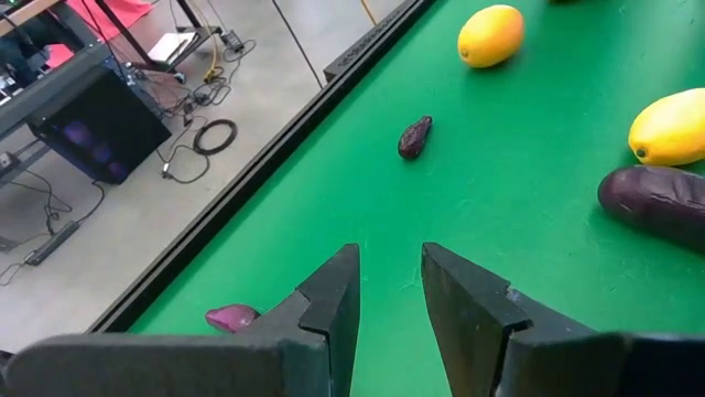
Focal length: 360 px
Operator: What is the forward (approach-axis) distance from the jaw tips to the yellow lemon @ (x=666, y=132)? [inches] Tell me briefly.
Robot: 6.1in forward.
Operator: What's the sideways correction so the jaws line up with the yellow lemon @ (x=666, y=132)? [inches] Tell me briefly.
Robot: 8.2in to the right, roughly.
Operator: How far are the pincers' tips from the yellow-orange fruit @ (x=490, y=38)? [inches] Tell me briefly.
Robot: Around 13.7in to the yellow-orange fruit @ (x=490, y=38).
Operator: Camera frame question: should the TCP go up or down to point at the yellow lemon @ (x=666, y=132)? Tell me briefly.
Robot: Nudge it up.
